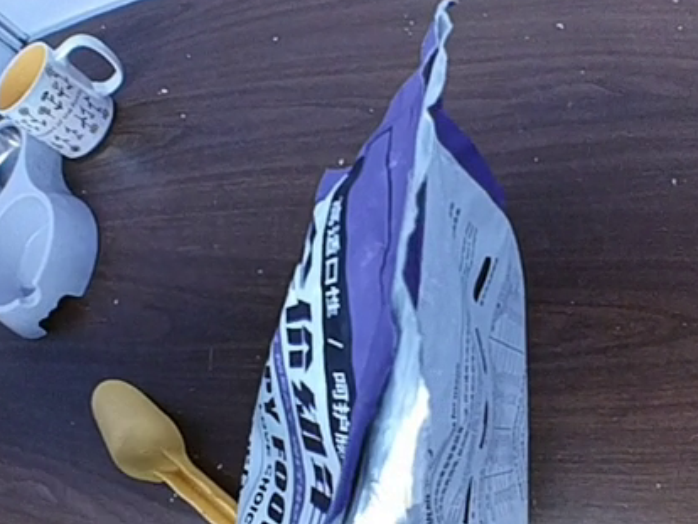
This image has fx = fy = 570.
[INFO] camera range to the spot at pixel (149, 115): 23.2 in
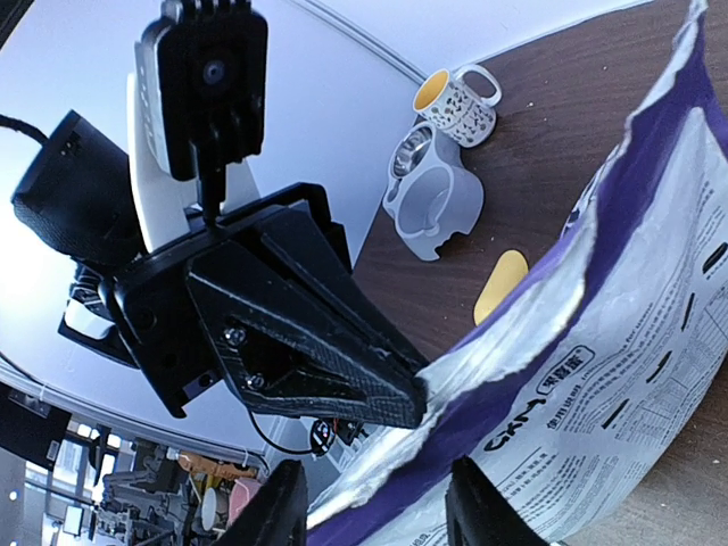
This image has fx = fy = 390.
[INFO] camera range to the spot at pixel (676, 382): 6.1 in
